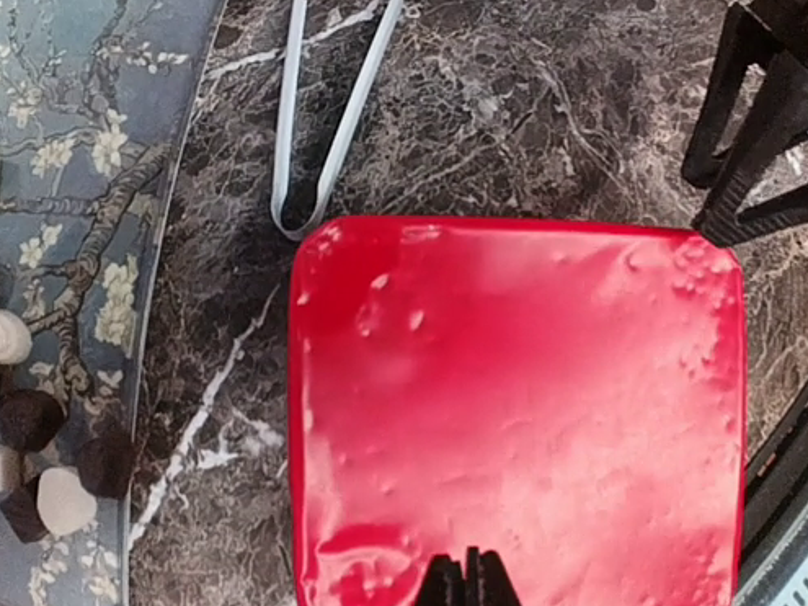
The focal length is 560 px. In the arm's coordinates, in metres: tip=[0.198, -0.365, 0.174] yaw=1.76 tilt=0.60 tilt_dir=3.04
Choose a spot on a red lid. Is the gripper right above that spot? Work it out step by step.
Red lid: at (519, 389)
Where the gripper would land: (412, 474)
Gap right in the image ≈ 0.039 m
Gap up in the image ≈ 0.029 m
Image right, in the arm's axes = (cos(yaw), sin(yaw)) = (cos(1.76), sin(1.76)) = (-0.188, 0.982)
Image up, in the arm's axes = (-sin(yaw), cos(yaw)) = (-0.982, -0.188)
Move = gap right * image right + gap up * image up = 0.039 * (-0.188, 0.982) + 0.029 * (-0.982, -0.188) = (-0.036, 0.033) m
Goal = tip + move = (0.198, -0.365) + (-0.036, 0.033) = (0.162, -0.332) m
Length of the move = sqrt((-0.036)^2 + 0.033^2) = 0.049 m
Lined up (within 0.02 m)? 0.049 >= 0.02, so no
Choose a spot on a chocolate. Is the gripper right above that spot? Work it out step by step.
Chocolate: at (33, 417)
Where the gripper would land: (412, 474)
Gap right in the image ≈ -0.174 m
Gap up in the image ≈ 0.011 m
Image right, in the arm's axes = (cos(yaw), sin(yaw)) = (cos(1.76), sin(1.76)) = (-0.188, 0.982)
Image up, in the arm's axes = (-sin(yaw), cos(yaw)) = (-0.982, -0.188)
Move = gap right * image right + gap up * image up = -0.174 * (-0.188, 0.982) + 0.011 * (-0.982, -0.188) = (0.022, -0.173) m
Goal = tip + move = (0.198, -0.365) + (0.022, -0.173) = (0.220, -0.538) m
Length of the move = sqrt(0.022^2 + (-0.173)^2) = 0.174 m
Lined up (within 0.02 m)? 0.174 >= 0.02, so no
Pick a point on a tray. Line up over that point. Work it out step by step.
Tray: at (72, 71)
Where the gripper would land: (412, 474)
Gap right in the image ≈ -0.179 m
Gap up in the image ≈ 0.189 m
Image right, in the arm's axes = (cos(yaw), sin(yaw)) = (cos(1.76), sin(1.76)) = (-0.188, 0.982)
Image up, in the arm's axes = (-sin(yaw), cos(yaw)) = (-0.982, -0.188)
Move = gap right * image right + gap up * image up = -0.179 * (-0.188, 0.982) + 0.189 * (-0.982, -0.188) = (-0.152, -0.211) m
Goal = tip + move = (0.198, -0.365) + (-0.152, -0.211) = (0.046, -0.576) m
Length of the move = sqrt((-0.152)^2 + (-0.211)^2) = 0.260 m
Lined up to begin with (within 0.02 m)? 0.260 >= 0.02, so no
